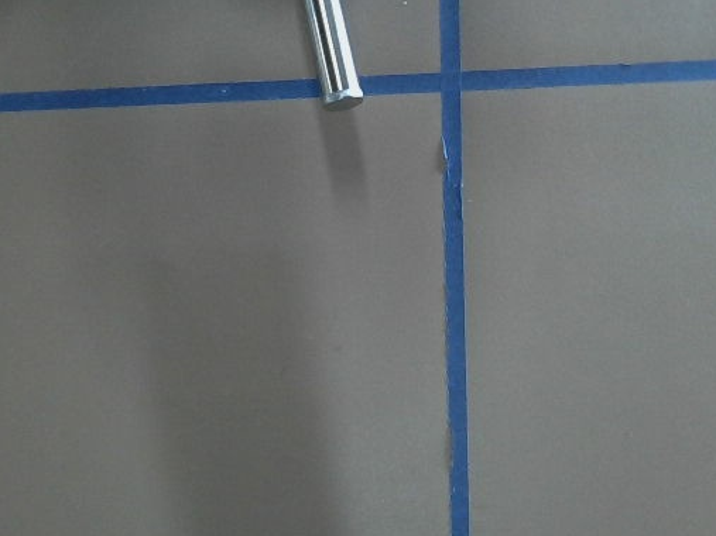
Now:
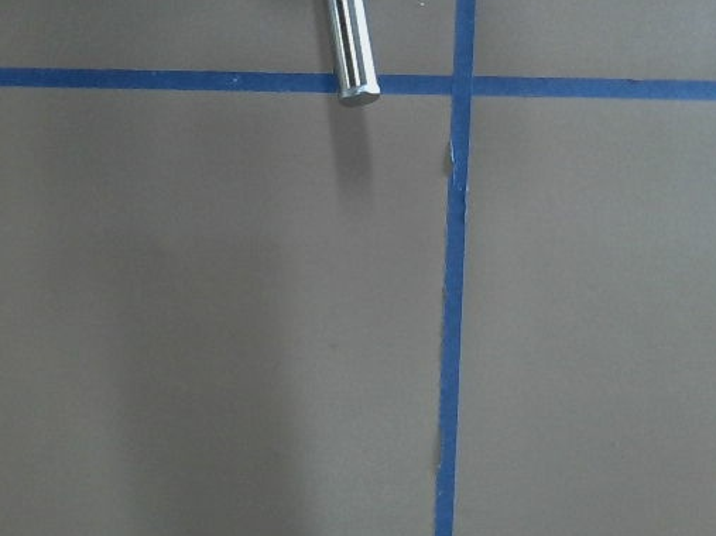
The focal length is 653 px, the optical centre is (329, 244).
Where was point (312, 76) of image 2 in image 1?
[300, 82]
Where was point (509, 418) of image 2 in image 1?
[518, 412]
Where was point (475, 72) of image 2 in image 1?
[463, 67]
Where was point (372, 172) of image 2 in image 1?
[365, 174]
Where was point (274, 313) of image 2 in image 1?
[277, 320]
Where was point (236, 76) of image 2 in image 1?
[225, 88]
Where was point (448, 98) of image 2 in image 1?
[437, 95]
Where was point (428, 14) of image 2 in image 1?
[412, 12]
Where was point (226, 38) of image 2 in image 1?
[213, 51]
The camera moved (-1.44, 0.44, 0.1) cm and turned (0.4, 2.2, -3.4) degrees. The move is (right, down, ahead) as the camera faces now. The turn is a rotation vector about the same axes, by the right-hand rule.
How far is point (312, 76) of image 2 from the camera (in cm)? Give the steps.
Same point in image 1: (300, 82)
Lens distortion: small
Without the rotation = (300, 82) rotated by (-0.4, -2.2, 3.4) degrees = (284, 84)
Parallax in x = 284 − 312 = -28 px
Pixels from centre = 284 − 329 = -45 px
Depth = (focal length × move right − pixels from centre × move ahead) ÷ parallax = (653 × (-1.44) − (-45) × 0.1) ÷ (-28) = (-940.32 − (-4.5)) ÷ (-28) = -935.82 ÷ (-28) = 33.4 cm
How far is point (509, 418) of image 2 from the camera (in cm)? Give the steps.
Same point in image 1: (518, 412)
Lens distortion: small
Without the rotation = (518, 412) rotated by (-0.4, -2.2, 3.4) degrees = (481, 425)
Parallax in x = 481 − 509 = -28 px
Pixels from centre = 481 − 329 = 152 px
Depth = (focal length × move right − pixels from centre × move ahead) ÷ parallax = (653 × (-1.44) − 152 × 0.1) ÷ (-28) = (-940.32 − 15.2) ÷ (-28) = -955.52 ÷ (-28) = 34.1 cm
